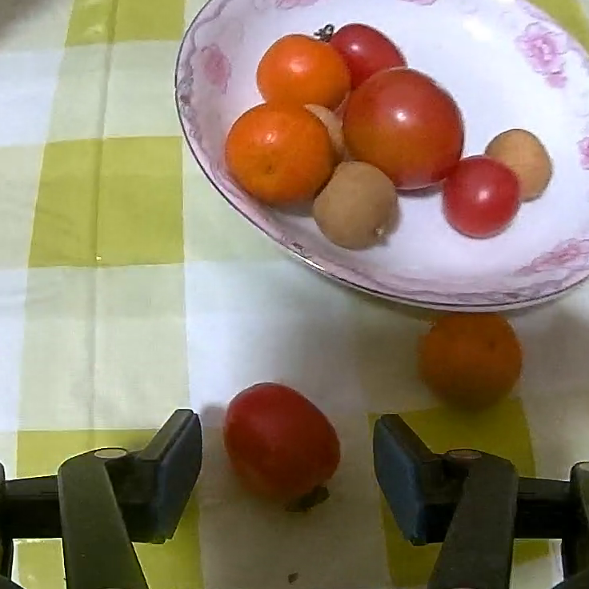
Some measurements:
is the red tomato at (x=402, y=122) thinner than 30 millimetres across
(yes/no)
No

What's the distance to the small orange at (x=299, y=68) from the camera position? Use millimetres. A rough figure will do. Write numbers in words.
Two hundred six millimetres

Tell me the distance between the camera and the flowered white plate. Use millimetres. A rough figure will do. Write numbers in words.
Two hundred fifty-three millimetres

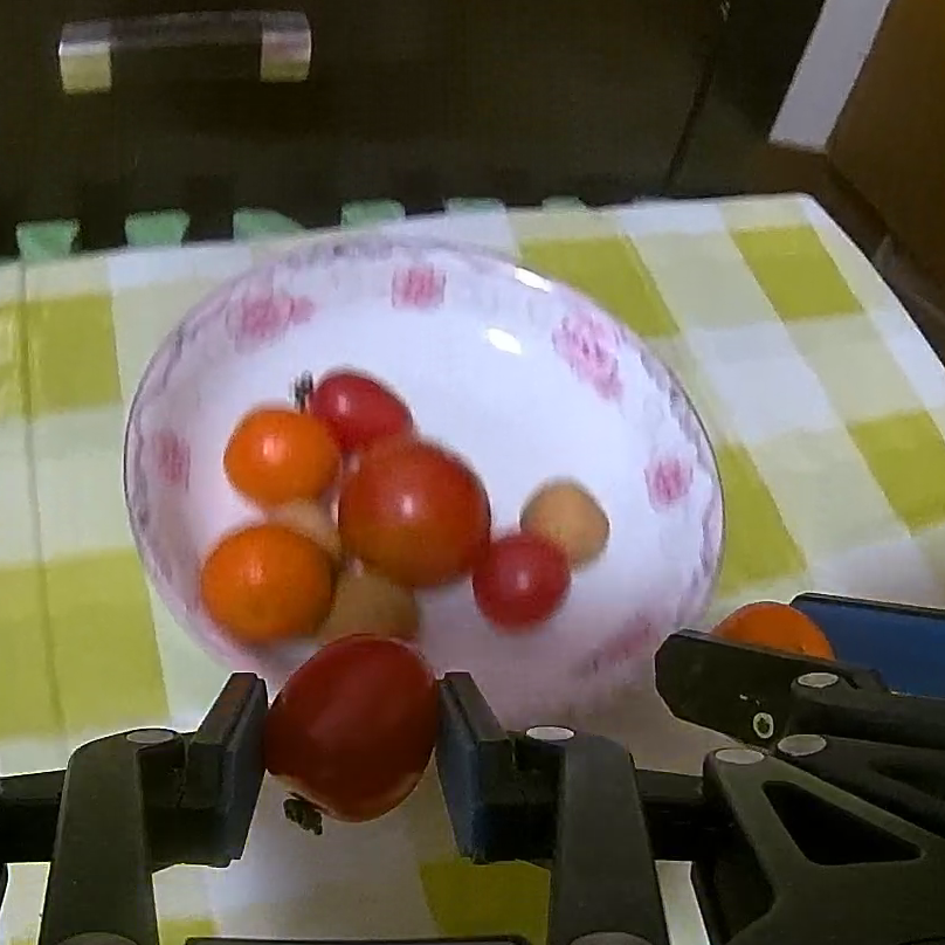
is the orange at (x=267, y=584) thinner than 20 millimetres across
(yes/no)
No

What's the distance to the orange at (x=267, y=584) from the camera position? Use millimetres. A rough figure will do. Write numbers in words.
Two hundred sixteen millimetres

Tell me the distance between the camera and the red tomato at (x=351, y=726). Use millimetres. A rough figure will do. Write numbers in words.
One hundred thirty-eight millimetres

